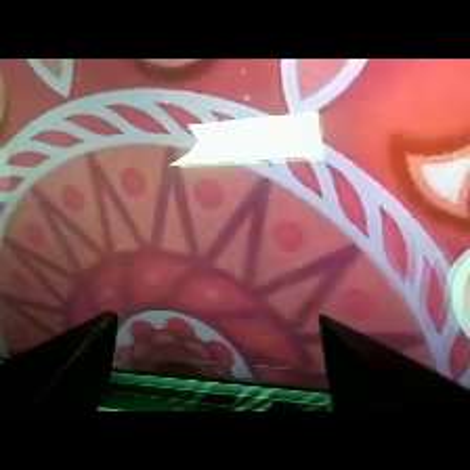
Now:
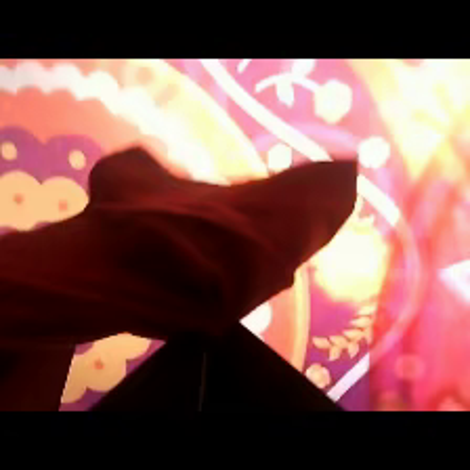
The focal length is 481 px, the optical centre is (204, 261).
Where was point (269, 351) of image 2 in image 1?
on the gripper
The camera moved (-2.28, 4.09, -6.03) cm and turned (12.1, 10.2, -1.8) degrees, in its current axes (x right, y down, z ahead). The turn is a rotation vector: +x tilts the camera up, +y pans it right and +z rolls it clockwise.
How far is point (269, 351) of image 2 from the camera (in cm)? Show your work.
In image 1: it moves with the camera, so can't triangulate
Depth ≈ 13.0 cm
